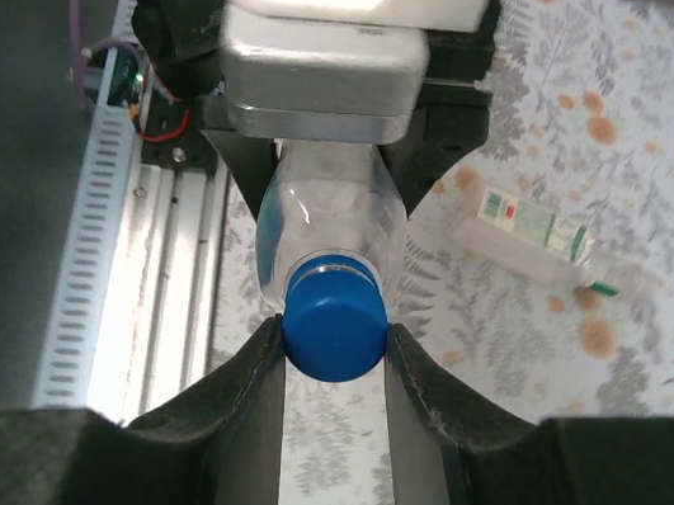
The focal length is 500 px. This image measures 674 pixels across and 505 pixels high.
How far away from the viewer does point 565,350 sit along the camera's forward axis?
49.1 cm

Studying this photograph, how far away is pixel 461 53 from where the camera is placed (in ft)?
0.35

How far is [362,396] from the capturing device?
17.29 inches

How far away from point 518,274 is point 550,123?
0.20 meters

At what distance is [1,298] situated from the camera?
41.5 cm

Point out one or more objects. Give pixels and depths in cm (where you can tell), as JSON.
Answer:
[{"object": "white-and-green label", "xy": [532, 235], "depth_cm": 46.0}, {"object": "small clear plastic bottle", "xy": [317, 237]}]

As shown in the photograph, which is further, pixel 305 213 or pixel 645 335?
pixel 645 335

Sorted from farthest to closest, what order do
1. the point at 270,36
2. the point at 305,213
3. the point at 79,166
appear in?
the point at 79,166 → the point at 305,213 → the point at 270,36

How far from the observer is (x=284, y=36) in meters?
0.10

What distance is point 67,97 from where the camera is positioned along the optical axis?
49.1 cm

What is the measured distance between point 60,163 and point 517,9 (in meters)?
0.57

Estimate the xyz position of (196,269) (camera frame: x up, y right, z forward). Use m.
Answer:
(-0.016, -0.128, 0.454)

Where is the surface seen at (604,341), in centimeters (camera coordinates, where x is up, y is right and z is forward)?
(-9.2, 27.5, 50.3)

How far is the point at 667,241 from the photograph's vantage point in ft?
1.85

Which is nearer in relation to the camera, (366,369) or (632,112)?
(366,369)

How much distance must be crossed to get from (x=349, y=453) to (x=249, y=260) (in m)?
0.19

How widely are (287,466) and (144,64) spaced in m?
0.41

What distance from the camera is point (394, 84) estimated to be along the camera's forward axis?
0.342 feet
